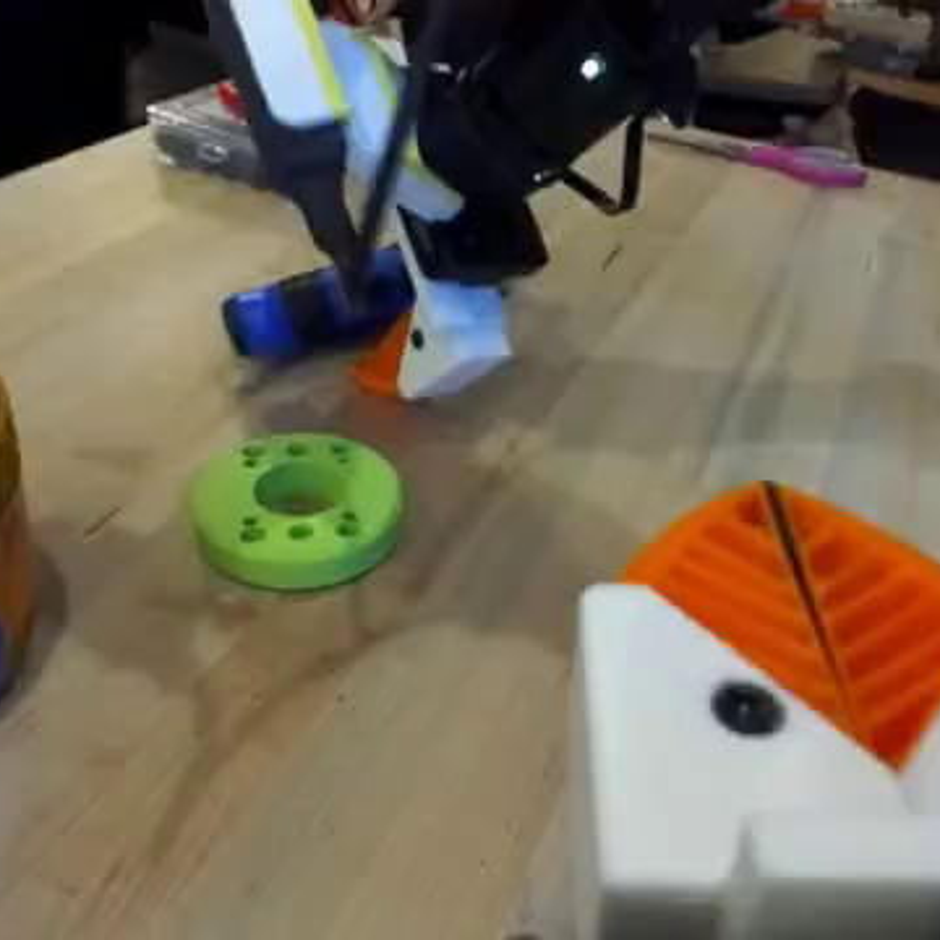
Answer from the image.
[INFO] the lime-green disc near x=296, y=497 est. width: 84 mm.
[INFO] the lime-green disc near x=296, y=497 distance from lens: 426 mm.
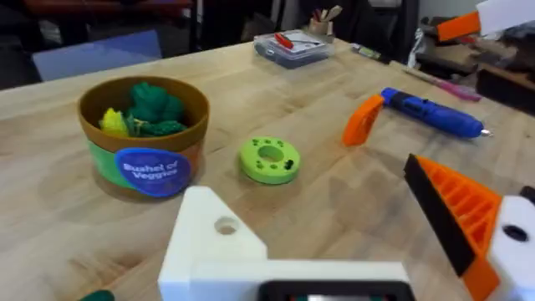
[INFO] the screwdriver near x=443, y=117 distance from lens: 605 mm.
